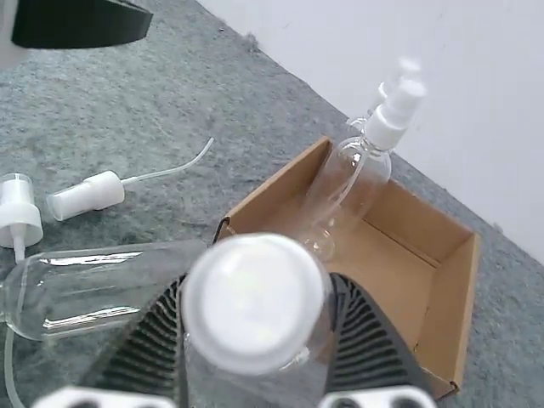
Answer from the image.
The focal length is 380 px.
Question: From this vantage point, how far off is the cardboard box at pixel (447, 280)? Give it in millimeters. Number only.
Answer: 299

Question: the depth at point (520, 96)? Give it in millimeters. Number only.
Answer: 380

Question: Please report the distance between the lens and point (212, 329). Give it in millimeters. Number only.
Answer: 99

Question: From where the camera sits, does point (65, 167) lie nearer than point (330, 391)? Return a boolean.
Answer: False

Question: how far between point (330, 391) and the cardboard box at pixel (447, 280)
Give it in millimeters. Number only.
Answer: 249

